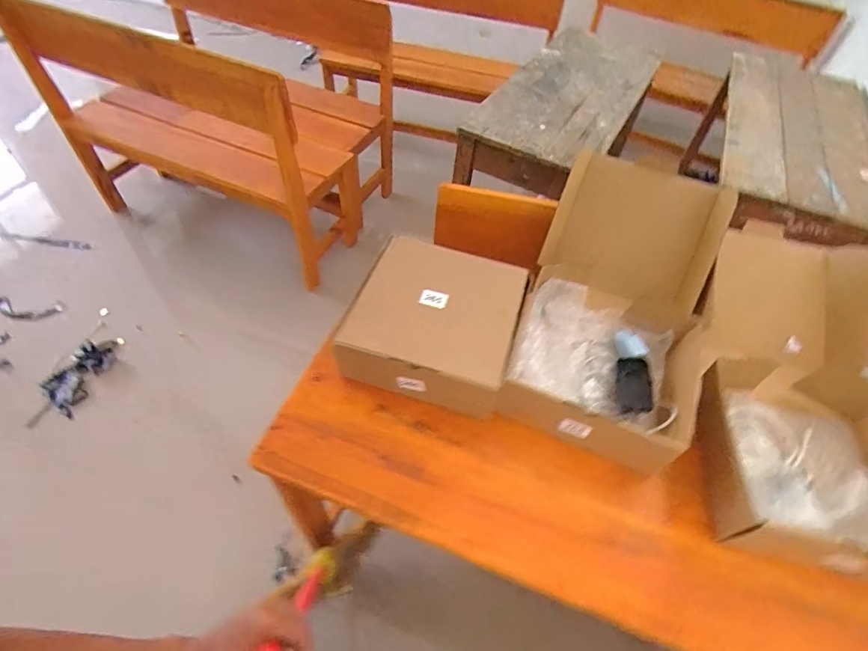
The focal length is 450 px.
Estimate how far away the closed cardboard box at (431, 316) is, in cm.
74.8
